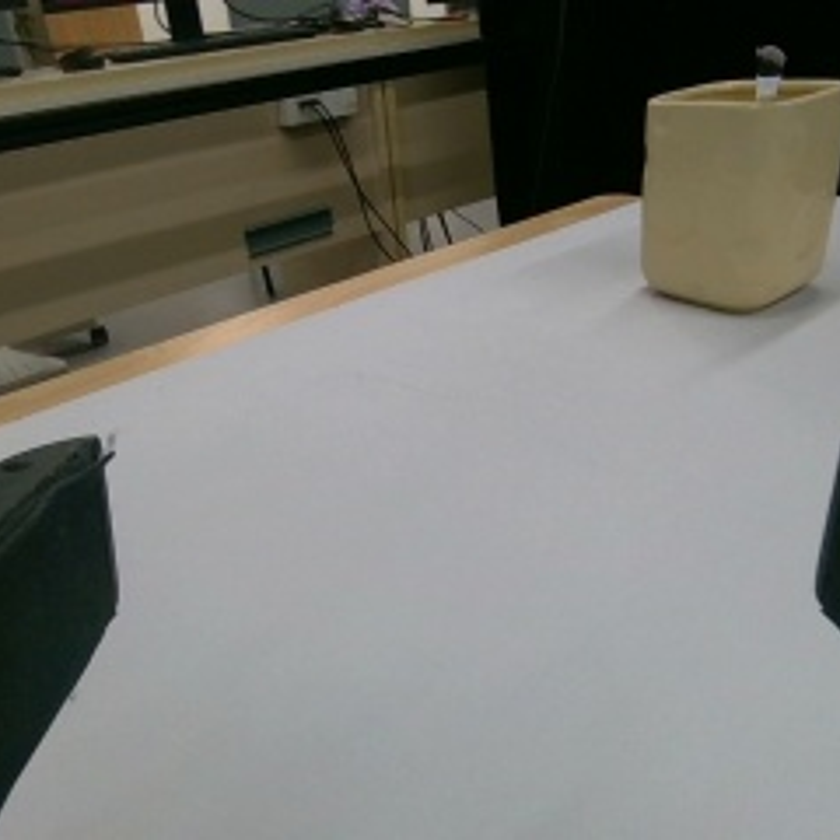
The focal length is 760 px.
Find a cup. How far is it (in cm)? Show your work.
Position in the image: (743, 190)
Opposite edges: (642, 196), (834, 196)
Apparent size = 834 - 642 = 192 px
True size ≈ 9.9 cm
Depth = focal length × true size / apparent size = 760 × 9.9 / 192 = 39.2 cm
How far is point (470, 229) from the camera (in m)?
1.98
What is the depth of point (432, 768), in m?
0.19
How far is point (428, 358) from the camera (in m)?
0.41
